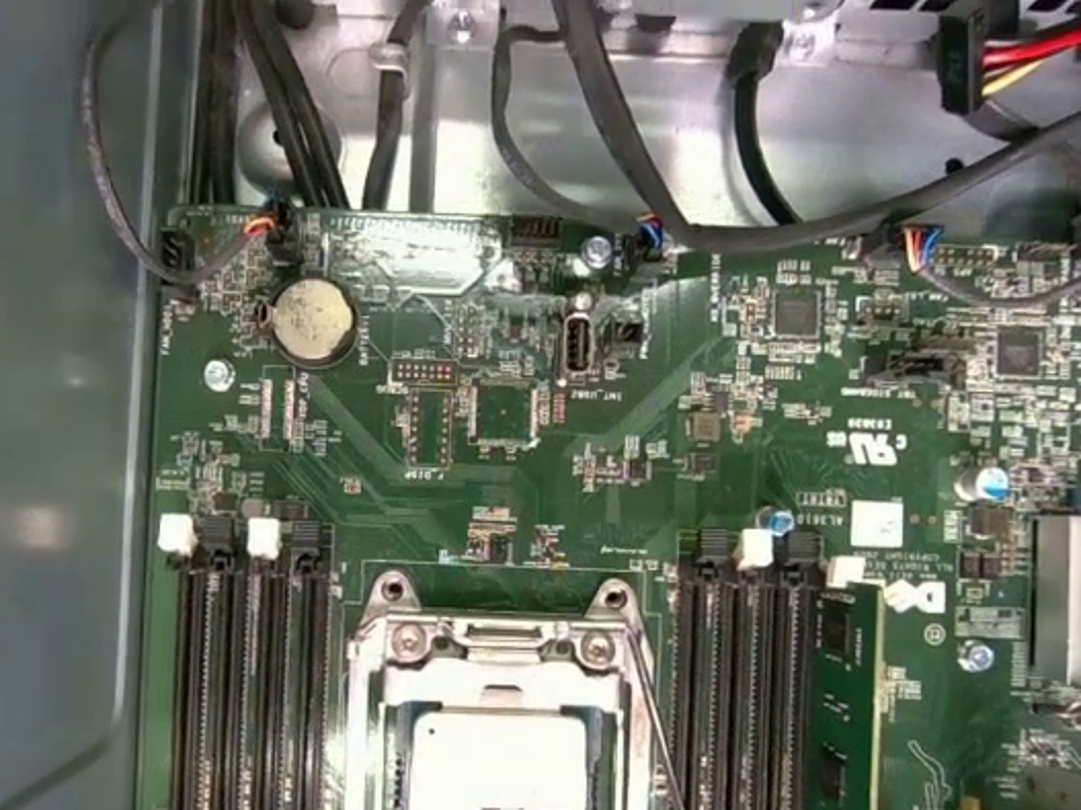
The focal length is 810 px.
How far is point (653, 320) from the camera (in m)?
0.207
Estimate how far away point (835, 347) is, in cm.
20.7
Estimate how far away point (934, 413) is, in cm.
20.7
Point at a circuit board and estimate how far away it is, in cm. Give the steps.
Pixel: (542, 419)
Edge pixels: (148, 596), (1028, 596)
Size in the image = 1028 - 148 = 880 px
Actual size ≈ 22.4 cm
Distance from the camera = focal length * actual size / size in the image = 810 * 22.4 / 880 = 20.6 cm
